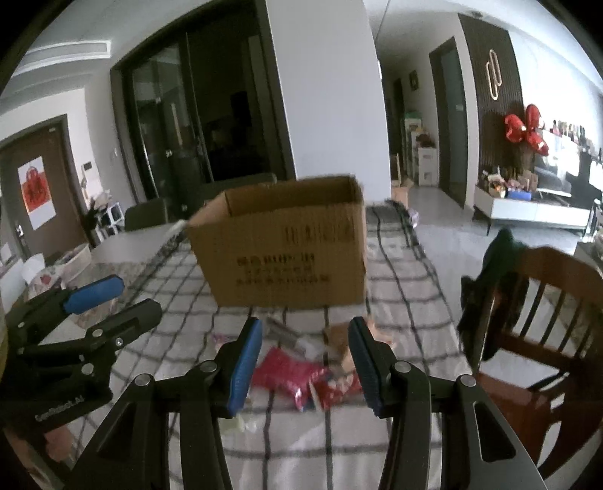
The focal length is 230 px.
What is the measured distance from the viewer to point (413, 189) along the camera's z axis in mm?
2937

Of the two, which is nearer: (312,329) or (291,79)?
(312,329)

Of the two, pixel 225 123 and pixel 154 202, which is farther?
pixel 225 123

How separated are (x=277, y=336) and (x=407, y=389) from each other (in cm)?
24.3

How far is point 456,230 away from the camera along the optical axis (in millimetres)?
1850

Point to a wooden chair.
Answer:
(539,332)

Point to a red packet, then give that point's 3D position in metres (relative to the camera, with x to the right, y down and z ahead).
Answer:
(337,388), at (0.032, 0.126, 0.201)

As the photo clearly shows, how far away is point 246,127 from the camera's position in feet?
4.754

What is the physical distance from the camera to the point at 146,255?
23.93 inches

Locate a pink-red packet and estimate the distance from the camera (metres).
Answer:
(286,371), 0.223 metres

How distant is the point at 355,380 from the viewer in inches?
8.11

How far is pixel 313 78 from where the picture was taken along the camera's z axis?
3.437 ft

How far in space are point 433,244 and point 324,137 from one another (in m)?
1.204

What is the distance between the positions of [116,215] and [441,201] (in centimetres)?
368.3

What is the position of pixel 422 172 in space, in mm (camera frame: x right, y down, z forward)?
(1730, -1290, 2958)

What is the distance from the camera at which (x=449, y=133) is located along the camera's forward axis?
2.377 meters

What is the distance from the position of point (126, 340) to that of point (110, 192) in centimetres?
254.8

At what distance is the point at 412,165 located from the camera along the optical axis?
3.141 m

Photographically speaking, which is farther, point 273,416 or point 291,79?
point 291,79

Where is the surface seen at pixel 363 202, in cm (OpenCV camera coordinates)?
(6.3, -6.2, 24.2)
